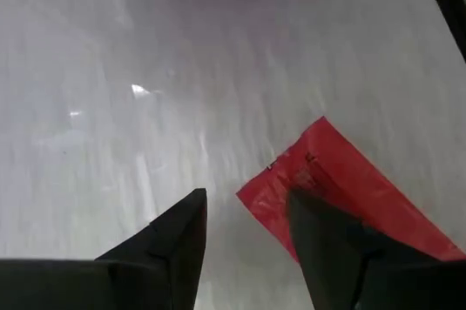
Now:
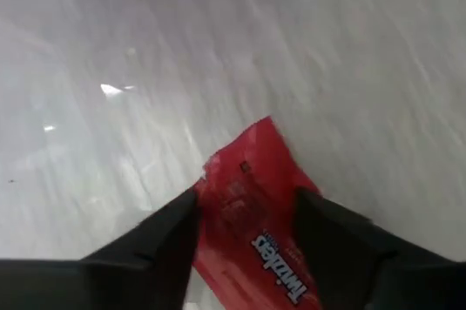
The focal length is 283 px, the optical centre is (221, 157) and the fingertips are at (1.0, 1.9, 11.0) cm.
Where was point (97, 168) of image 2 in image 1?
[112, 159]
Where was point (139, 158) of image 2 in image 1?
[151, 158]
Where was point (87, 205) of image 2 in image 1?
[100, 193]
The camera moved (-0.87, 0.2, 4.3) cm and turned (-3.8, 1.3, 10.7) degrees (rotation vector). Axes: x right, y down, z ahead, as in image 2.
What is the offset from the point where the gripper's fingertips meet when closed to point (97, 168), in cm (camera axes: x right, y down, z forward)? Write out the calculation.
Same point in image 1: (112, 159)
Lens distortion: small
Without the rotation = (112, 159) rotated by (3.8, -1.3, -10.7) degrees = (105, 161)
Disparity in x = 105 - 97 = 8 px, too small to triangulate
Depth by eye ≈ 10.5 cm
Right of the camera = (x - centre x) · depth / focal length = (97 - 221) · 10.5 / 283 = -4.6 cm
Down from the camera = (y - centre y) · depth / focal length = (168 - 157) · 10.5 / 283 = 0.4 cm
From the fingertips = (right, down, depth) - fingertips = (-4.6, 0.4, 10.5) - (1.0, 1.9, 11.0) = (-5.6, -1.5, -0.5) cm
Is that point where the fingertips would close? no
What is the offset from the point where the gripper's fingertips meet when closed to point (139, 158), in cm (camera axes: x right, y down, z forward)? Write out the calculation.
Same point in image 1: (151, 158)
Lens distortion: small
Without the rotation = (151, 158) rotated by (3.8, -1.3, -10.7) degrees = (144, 153)
Disparity in x = 144 - 139 = 5 px, too small to triangulate
Depth by eye ≈ 10.4 cm
Right of the camera = (x - centre x) · depth / focal length = (139 - 221) · 10.4 / 283 = -3.0 cm
Down from the camera = (y - centre y) · depth / focal length = (158 - 157) · 10.4 / 283 = 0.0 cm
From the fingertips = (right, down, depth) - fingertips = (-3.0, 0.0, 10.4) - (1.0, 1.9, 11.0) = (-4.0, -1.9, -0.6) cm
Is that point where the fingertips would close? no
